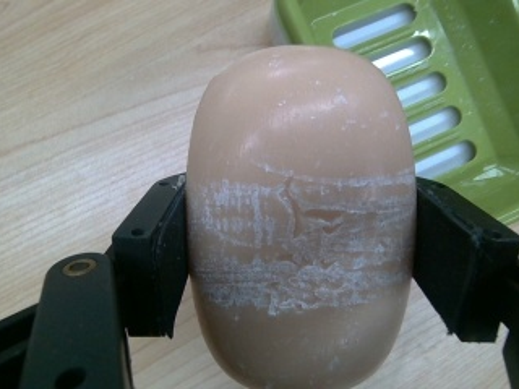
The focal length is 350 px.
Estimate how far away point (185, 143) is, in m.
0.160
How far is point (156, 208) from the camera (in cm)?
7.6
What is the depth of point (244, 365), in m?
0.076
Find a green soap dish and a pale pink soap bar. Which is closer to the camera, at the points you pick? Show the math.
Green soap dish: pixel (458, 51), depth: about 15.5 cm
Pale pink soap bar: pixel (302, 190), depth: about 6.6 cm
Compare the depths: 6.6 < 15.5
Closer to the camera: pale pink soap bar
